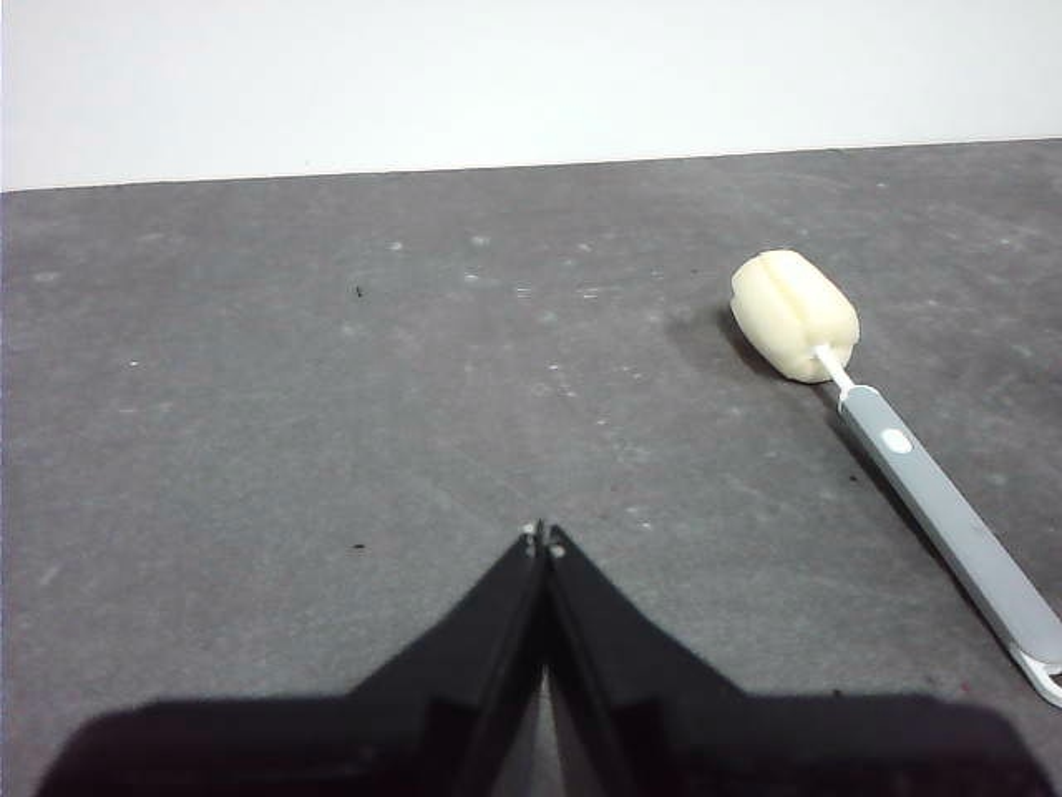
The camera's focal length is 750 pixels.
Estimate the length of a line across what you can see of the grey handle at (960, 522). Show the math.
Physical span ~ 2.0 cm
Edges: (935, 542), (974, 511)
Apparent span = sqrt((974 - 935)**2 + (542 - 511)**2) = 50 px
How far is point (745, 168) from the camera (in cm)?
74.9
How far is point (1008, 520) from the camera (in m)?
0.32
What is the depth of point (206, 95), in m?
0.66
